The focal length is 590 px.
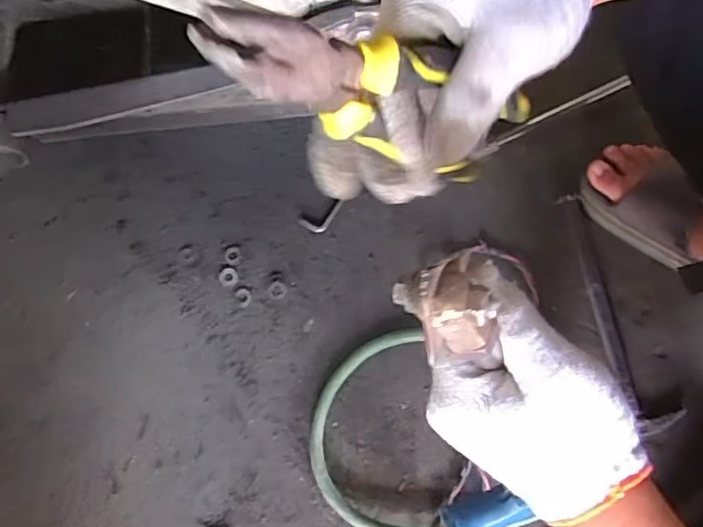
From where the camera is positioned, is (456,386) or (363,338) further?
(363,338)

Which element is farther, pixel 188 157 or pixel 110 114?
pixel 188 157

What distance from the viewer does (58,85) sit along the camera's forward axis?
85.9cm

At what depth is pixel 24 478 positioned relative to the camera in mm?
711

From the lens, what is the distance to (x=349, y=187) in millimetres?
285

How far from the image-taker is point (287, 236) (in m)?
0.78

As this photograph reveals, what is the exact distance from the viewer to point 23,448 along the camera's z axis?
2.367ft

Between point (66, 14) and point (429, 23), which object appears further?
point (66, 14)

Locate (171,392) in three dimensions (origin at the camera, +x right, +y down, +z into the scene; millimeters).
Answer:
(-227, 162, 739)

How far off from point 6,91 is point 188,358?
465 mm

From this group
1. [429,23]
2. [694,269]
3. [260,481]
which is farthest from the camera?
[260,481]

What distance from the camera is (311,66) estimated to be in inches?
8.56

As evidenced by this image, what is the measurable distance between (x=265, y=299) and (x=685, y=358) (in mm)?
528

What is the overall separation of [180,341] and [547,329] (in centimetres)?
58.5

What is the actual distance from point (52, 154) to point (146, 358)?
32.1cm

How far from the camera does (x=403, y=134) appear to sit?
0.27 metres

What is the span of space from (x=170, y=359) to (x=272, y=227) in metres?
0.22

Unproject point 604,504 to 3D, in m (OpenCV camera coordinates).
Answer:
(0.113, 0.108, 0.261)

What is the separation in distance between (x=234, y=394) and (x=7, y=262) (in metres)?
0.36

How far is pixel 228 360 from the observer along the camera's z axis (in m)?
0.74

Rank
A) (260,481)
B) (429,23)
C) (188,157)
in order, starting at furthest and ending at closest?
(188,157) → (260,481) → (429,23)

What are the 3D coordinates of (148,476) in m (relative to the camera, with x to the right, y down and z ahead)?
(-0.243, 0.256, 0.702)

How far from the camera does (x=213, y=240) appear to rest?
30.79 inches
